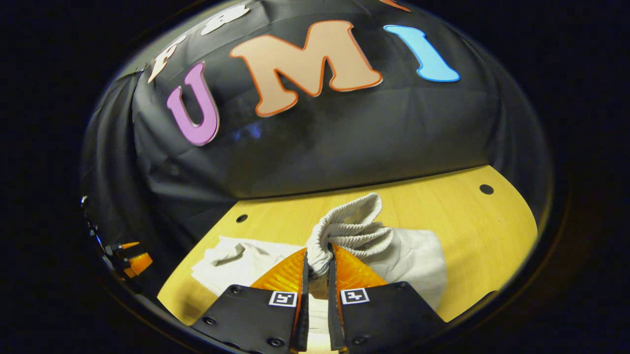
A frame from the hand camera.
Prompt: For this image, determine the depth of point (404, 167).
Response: 431 mm

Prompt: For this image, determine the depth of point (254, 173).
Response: 504 mm

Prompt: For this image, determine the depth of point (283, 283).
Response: 75 mm

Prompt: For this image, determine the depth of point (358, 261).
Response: 103 mm

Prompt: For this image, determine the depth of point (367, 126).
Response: 390 mm

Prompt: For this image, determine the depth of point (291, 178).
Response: 511 mm

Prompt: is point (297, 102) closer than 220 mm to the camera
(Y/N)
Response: N

